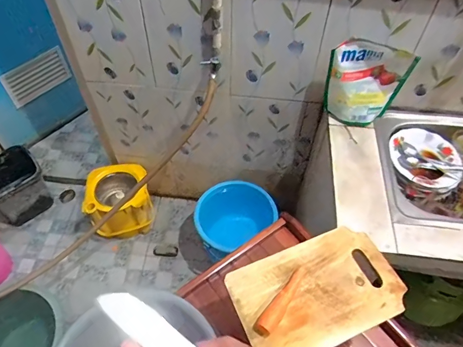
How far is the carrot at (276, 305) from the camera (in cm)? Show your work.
Edges: (306, 269), (258, 334)
Real size ~ 13.8 cm
Size in the image = sqrt((306 - 258)**2 + (334 - 269)**2) = 81 px
Focal length ~ 360 px
Depth = focal length * real size / size in the image = 360 * 13.8 / 81 = 61.3 cm
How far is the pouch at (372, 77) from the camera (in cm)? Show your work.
Edges: (374, 41), (350, 125)
Real size ~ 23.9 cm
Size in the image = sqrt((374 - 350)**2 + (125 - 41)**2) = 87 px
Depth = focal length * real size / size in the image = 360 * 23.9 / 87 = 98.9 cm
